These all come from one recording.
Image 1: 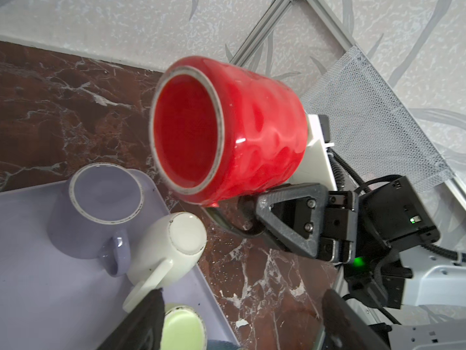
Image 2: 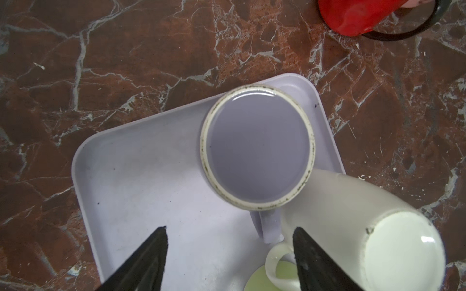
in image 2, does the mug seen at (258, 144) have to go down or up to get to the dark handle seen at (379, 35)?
up
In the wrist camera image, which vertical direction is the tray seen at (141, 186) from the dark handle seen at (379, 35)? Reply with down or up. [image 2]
down
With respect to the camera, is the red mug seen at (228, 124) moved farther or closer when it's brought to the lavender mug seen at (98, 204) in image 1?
farther
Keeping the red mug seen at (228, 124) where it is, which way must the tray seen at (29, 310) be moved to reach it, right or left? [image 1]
right
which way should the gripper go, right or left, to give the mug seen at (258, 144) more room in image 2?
left
